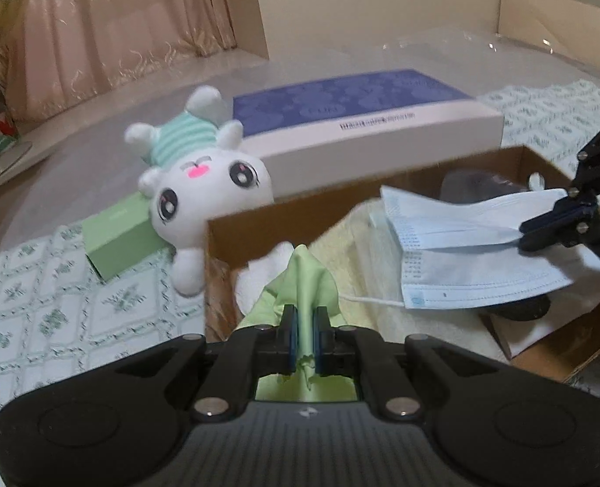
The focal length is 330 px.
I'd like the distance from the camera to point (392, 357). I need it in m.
0.082
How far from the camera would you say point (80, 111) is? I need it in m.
1.216
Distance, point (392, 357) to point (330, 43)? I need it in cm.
123.6
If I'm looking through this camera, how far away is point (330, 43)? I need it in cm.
104.5
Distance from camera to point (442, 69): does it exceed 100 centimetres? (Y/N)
N
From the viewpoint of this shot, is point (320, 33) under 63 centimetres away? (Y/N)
N
